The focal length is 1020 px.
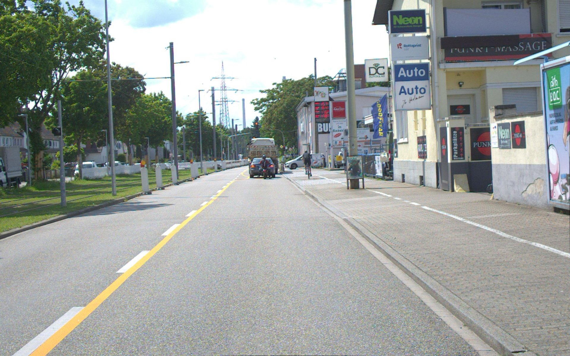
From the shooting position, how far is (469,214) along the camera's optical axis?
21.6 m

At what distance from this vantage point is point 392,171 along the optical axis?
50563 mm

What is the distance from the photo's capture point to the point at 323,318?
9.72 meters

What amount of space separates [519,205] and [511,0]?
45.7 ft

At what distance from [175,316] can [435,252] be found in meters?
5.99

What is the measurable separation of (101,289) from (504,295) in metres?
4.51

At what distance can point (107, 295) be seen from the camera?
11.1m

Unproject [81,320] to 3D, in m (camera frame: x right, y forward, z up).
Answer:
(-1.87, 9.44, -1.35)

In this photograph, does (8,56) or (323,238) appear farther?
(8,56)

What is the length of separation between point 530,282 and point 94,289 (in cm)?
491

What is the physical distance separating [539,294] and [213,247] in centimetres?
730

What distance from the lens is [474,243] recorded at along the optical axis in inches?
624

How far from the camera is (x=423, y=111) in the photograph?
127ft

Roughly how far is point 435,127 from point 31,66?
29147 mm

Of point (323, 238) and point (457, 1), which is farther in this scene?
point (457, 1)

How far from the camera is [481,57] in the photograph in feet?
111

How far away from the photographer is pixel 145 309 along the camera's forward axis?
1015 centimetres

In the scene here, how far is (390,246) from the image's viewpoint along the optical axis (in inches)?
635

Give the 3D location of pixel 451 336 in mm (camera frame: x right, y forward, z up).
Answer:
(1442, 8695, -1379)

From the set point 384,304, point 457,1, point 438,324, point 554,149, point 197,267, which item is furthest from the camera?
point 457,1

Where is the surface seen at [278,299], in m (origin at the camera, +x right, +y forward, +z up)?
(-0.05, 10.89, -1.33)

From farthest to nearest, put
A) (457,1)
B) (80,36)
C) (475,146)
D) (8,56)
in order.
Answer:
(80,36)
(8,56)
(457,1)
(475,146)
